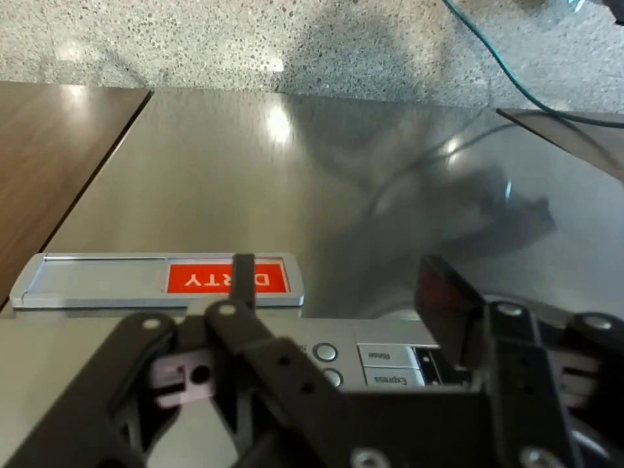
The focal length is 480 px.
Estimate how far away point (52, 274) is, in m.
0.302
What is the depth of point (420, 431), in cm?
8.5
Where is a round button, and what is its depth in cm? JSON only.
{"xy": [324, 350], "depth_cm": 24.8}
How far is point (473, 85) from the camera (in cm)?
89.7
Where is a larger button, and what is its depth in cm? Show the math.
Pixel: (378, 355)
Opposite edges: (360, 354), (414, 356)
Size in pixels = sqrt((414 - 360)**2 + (356 - 354)**2) = 54 px
Actual size ~ 2.8 cm
Distance from the camera = focal length * actual size / size in pixels = 480 * 2.8 / 54 = 24.9 cm
